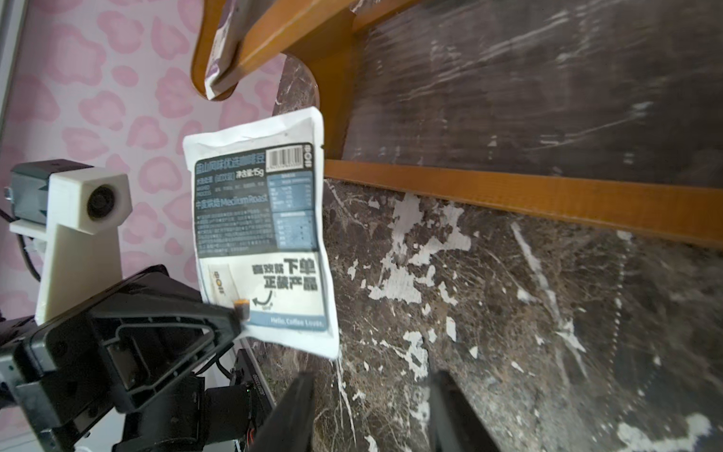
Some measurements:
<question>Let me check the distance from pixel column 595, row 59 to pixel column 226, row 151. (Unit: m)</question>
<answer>0.216</answer>
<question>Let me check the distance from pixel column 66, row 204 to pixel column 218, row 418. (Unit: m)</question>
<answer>0.365</answer>
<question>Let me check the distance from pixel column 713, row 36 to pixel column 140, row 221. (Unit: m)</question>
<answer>0.768</answer>
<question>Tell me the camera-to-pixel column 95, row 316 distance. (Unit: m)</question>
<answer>0.173</answer>
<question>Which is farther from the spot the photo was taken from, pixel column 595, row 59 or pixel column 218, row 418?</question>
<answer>pixel column 218, row 418</answer>
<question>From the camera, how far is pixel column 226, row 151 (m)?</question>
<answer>0.178</answer>
